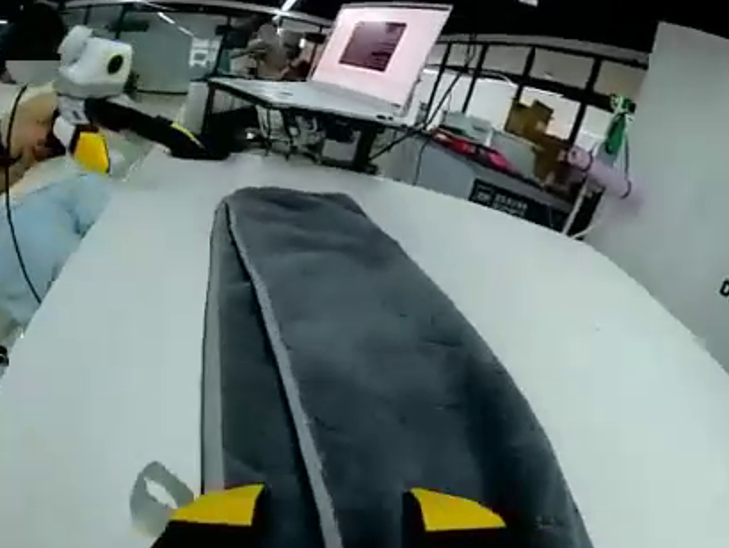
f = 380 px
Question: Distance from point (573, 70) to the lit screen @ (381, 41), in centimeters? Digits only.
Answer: 380.2

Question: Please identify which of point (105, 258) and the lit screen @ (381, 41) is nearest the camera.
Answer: point (105, 258)

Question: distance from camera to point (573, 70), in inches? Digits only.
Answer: 124.2

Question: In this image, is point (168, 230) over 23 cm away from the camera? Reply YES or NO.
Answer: YES

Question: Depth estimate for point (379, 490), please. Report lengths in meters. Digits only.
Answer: 0.143

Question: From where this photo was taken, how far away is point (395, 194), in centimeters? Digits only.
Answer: 67.7

